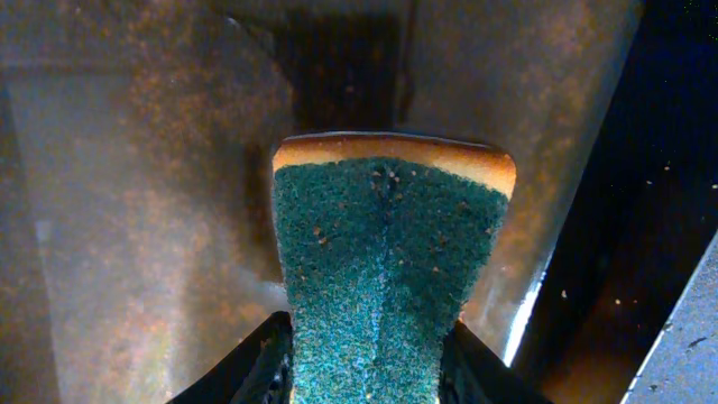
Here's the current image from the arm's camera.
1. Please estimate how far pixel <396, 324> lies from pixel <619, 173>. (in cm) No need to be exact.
about 8 cm
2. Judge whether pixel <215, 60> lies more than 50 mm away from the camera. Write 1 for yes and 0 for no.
1
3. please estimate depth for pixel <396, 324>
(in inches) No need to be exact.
about 3 in
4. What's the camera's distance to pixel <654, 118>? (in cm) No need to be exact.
about 9 cm
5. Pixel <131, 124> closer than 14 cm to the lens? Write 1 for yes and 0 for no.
1
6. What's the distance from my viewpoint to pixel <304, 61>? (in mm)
about 90 mm
